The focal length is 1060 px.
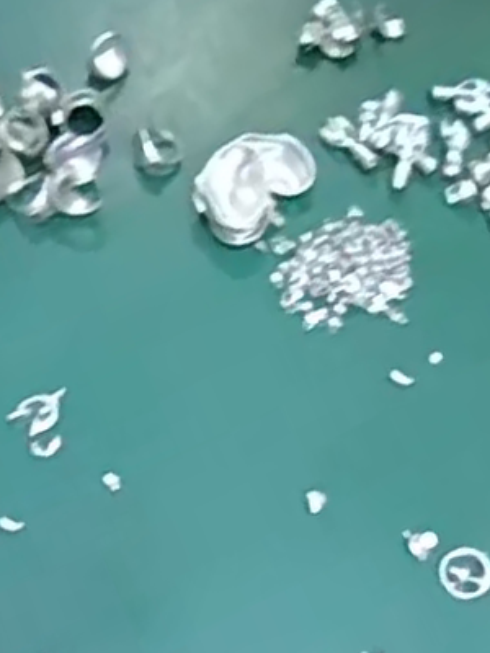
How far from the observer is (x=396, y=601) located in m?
0.422

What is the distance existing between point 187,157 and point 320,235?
83mm

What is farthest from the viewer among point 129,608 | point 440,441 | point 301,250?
point 301,250

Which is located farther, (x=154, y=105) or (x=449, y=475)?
(x=154, y=105)

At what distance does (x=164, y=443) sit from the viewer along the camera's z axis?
452mm

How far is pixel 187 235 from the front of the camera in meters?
0.511

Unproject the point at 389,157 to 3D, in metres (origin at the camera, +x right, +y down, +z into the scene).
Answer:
(0.072, -0.085, 0.536)

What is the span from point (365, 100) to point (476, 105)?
5.8 centimetres

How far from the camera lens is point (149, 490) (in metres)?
0.440

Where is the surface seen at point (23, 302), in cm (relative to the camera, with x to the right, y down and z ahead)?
(-10.1, -1.1, 48.4)

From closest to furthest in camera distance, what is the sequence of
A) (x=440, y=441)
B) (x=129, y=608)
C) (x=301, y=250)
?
1. (x=129, y=608)
2. (x=440, y=441)
3. (x=301, y=250)

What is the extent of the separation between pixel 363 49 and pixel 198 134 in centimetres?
10.7

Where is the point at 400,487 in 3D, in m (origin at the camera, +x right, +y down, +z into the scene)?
(0.066, 0.068, 0.448)

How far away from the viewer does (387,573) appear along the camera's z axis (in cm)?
42.7

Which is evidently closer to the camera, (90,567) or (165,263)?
(90,567)

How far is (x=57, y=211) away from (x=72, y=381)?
9.1cm

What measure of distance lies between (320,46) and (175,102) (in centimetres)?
8.7

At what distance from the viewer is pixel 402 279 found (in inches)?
19.70

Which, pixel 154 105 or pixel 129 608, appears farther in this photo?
pixel 154 105

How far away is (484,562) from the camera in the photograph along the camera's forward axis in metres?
0.430

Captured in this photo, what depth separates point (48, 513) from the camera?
0.432m

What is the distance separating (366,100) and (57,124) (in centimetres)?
16.1

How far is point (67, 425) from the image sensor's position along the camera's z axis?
0.453 meters
